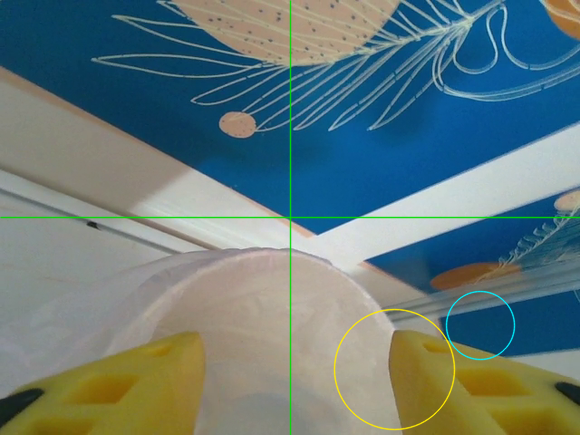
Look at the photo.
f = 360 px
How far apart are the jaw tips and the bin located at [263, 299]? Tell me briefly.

My estimate: 15cm.

